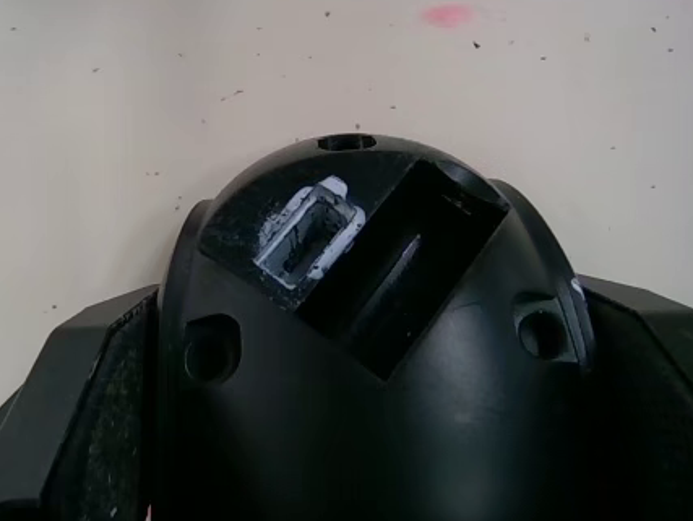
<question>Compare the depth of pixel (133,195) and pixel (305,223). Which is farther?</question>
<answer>pixel (133,195)</answer>
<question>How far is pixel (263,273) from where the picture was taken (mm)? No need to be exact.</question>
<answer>81 millimeters</answer>
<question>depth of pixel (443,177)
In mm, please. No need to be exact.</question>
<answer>90 millimeters</answer>
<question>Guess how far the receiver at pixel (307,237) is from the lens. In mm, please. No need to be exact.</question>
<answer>84 millimeters</answer>
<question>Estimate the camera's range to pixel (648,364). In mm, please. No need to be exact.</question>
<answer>75 millimeters</answer>
